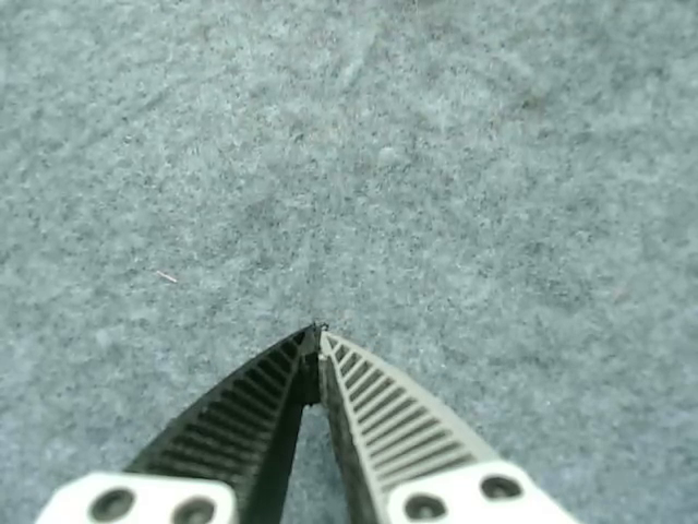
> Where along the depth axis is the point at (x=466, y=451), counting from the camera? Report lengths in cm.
8.4
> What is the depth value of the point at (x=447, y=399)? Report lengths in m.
0.131
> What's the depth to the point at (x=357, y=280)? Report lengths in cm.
13.5
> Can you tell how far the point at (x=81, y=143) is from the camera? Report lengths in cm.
14.4
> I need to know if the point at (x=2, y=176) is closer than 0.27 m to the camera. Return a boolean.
True
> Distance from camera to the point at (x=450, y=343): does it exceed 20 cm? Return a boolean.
False
